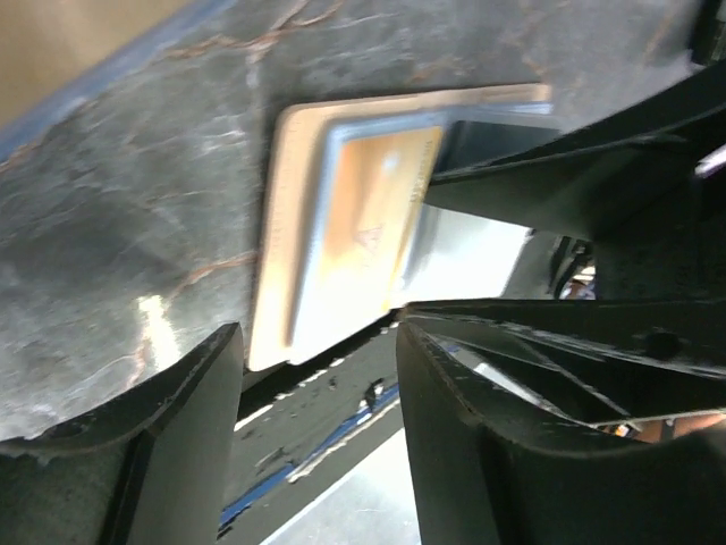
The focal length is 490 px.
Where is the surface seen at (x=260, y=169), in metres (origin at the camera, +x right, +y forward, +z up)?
(-0.031, 0.143, 0.030)

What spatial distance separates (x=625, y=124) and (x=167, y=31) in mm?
143

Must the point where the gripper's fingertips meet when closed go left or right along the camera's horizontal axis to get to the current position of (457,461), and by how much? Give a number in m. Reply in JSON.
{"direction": "right", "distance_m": 0.029}

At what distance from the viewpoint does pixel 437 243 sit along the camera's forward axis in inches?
8.89

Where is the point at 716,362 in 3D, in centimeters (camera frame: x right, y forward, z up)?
(8.3, 12.2, -2.1)

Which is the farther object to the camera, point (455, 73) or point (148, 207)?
point (455, 73)

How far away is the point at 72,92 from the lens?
97mm

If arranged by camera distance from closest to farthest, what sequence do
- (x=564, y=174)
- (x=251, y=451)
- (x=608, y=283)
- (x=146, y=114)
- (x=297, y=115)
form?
(x=146, y=114)
(x=297, y=115)
(x=564, y=174)
(x=608, y=283)
(x=251, y=451)

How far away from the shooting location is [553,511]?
5.4 cm

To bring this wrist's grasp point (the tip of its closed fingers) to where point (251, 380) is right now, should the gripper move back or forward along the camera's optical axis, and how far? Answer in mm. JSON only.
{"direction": "forward", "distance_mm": 52}

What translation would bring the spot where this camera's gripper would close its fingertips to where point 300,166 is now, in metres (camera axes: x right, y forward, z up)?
(-0.006, 0.004, 0.052)

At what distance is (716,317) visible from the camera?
0.413 ft

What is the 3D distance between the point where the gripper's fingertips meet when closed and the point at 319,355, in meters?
0.08

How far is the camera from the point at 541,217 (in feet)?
0.68

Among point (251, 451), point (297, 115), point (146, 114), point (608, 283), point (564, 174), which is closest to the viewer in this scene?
point (146, 114)

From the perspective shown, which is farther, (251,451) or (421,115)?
(251,451)

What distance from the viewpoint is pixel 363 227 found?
7.29 inches

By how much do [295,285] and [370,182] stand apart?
0.05m

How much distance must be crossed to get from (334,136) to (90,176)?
0.242ft

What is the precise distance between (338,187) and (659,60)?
11.02 inches

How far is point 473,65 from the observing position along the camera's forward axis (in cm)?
19.1

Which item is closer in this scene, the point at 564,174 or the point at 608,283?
the point at 564,174

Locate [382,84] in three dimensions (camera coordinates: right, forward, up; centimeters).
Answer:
(0.6, 16.2, 6.1)

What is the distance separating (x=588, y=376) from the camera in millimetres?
167

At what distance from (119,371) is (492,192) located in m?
0.15

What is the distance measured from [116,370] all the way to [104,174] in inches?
2.50

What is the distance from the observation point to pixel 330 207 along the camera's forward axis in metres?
0.17
